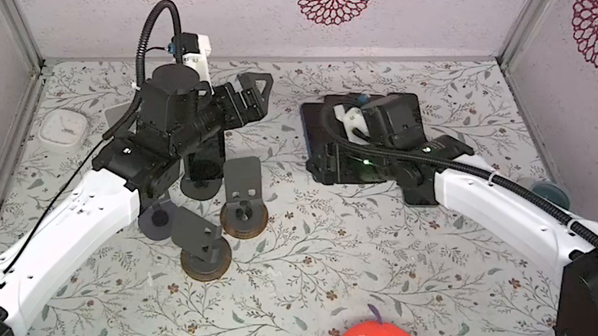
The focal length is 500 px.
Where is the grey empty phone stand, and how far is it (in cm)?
(156, 224), 95.6 cm
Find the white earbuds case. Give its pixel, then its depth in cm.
(63, 125), 106.7 cm
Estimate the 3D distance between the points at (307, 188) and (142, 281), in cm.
36.3
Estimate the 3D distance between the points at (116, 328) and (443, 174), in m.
0.595
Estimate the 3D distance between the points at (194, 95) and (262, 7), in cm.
63.3
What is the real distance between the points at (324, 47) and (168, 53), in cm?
67.5
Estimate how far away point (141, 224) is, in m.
0.952
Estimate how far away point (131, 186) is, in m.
0.538
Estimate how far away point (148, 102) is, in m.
0.571
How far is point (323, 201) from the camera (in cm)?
99.4
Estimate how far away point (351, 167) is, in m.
0.775
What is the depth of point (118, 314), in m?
0.854
